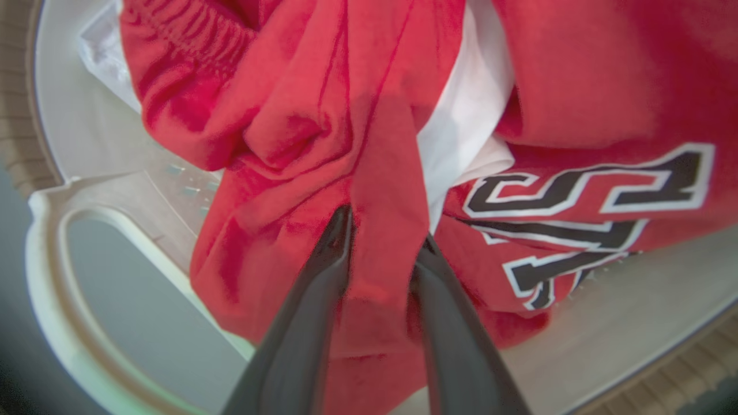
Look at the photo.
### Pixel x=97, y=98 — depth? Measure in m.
0.102 metres

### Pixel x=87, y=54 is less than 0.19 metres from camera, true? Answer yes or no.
yes

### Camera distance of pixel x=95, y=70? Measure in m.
0.098 metres

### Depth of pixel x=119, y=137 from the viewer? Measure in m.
0.108 metres

